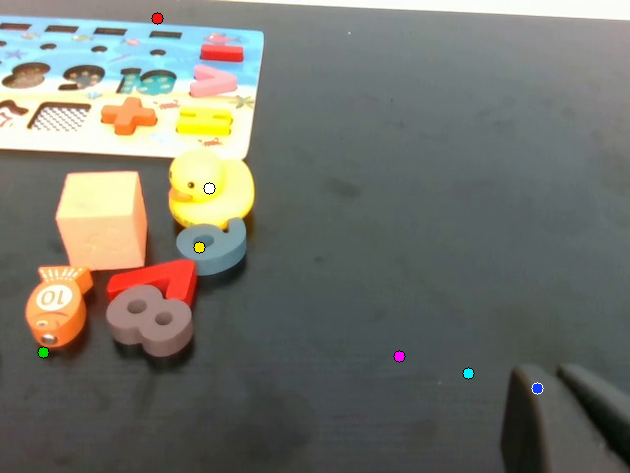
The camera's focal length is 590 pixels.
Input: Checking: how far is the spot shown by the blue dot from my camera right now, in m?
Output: About 0.099 m.
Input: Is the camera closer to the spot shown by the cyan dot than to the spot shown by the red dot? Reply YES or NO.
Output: YES.
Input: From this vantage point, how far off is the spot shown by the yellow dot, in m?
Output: It's about 0.278 m away.
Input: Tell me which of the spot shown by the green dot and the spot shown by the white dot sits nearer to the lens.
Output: Should be the spot shown by the green dot.
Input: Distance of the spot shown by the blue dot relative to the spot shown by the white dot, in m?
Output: Around 0.209 m, point to point.
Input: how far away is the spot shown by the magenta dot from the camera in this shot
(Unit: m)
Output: The camera is 0.256 m from the spot shown by the magenta dot.
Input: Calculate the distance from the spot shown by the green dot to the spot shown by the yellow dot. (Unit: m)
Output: That's roughly 0.079 m.
